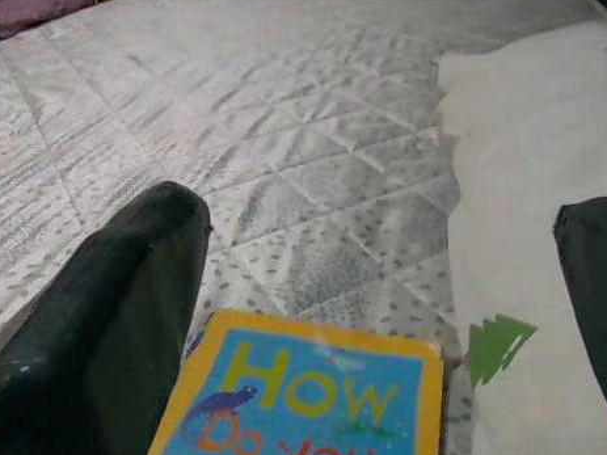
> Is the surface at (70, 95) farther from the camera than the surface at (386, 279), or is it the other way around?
The surface at (70, 95).
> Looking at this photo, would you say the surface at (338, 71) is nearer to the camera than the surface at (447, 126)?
No.
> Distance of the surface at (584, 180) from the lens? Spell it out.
Twenty-seven centimetres.
